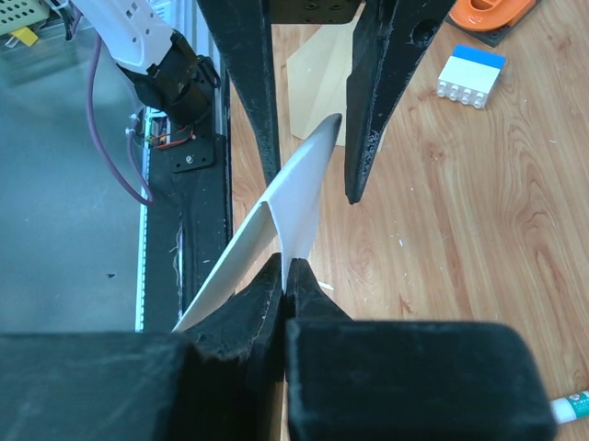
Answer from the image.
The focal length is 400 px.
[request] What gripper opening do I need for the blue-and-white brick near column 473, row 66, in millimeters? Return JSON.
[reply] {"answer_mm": 65}
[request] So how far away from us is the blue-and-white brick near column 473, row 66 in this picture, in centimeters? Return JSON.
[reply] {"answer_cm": 49.1}
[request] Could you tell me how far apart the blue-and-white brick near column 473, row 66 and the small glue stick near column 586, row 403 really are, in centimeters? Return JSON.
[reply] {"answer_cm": 38.8}
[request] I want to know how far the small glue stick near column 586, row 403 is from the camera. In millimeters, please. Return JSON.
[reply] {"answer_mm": 362}
